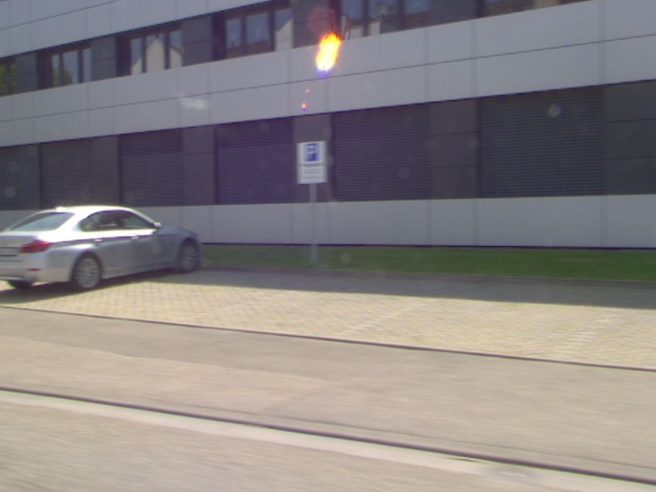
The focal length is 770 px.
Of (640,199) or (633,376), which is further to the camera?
(640,199)

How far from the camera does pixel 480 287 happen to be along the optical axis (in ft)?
41.8

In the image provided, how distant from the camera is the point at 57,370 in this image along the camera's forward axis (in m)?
7.61

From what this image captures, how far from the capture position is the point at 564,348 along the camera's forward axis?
323 inches

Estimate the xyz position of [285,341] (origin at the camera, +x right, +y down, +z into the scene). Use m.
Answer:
(-0.50, 1.06, 8.95)

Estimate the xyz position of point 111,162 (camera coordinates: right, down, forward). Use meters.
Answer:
(-7.04, -2.59, 24.45)

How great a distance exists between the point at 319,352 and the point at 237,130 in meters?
14.5

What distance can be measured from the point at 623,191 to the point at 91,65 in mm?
20227

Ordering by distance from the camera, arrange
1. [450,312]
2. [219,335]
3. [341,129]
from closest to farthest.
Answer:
[219,335] → [450,312] → [341,129]

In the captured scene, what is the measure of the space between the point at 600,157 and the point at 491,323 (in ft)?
29.0

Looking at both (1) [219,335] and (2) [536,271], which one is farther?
(2) [536,271]

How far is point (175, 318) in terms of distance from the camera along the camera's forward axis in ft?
34.6

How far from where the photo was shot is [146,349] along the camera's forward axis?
8759 millimetres

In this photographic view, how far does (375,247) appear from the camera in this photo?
19.6 meters

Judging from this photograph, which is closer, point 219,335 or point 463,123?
point 219,335

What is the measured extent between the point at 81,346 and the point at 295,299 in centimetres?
392

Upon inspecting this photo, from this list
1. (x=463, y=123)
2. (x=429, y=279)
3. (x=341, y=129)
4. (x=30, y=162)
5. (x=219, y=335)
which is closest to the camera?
(x=219, y=335)

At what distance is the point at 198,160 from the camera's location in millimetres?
22551

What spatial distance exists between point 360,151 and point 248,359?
492 inches

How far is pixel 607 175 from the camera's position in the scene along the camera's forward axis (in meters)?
16.9

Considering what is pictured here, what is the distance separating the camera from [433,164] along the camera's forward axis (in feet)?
61.7

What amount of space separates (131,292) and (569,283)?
729cm

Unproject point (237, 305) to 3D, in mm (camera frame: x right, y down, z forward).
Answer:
(-1373, 867, 11530)
